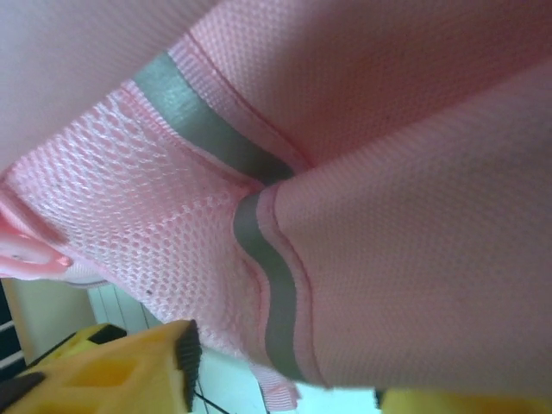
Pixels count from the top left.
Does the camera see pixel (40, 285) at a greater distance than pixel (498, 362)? Yes
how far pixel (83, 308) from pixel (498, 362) 696 mm
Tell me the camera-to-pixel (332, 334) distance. 76 mm
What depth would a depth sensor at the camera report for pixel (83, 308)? 614 mm
